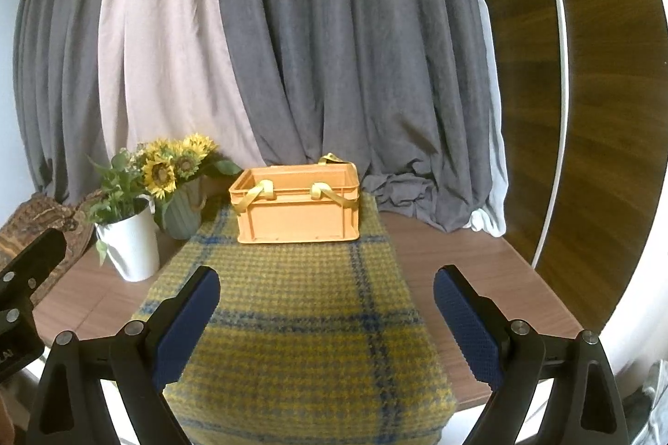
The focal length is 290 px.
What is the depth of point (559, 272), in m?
0.41
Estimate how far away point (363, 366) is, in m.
0.34
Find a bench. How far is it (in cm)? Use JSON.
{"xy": [474, 266], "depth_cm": 54.2}
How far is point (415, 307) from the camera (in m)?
0.44
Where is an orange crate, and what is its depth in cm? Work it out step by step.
Pixel: (299, 207)
Opposite edges: (230, 201), (360, 197)
Size in pixels = √((360 - 230)² + (201 - 197)²) = 130 px
True size ≈ 29.2 cm
Distance from the camera = focal length × true size / size in pixels = 290 × 29.2 / 130 = 65.1 cm
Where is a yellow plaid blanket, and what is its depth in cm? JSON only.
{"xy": [294, 331], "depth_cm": 41.0}
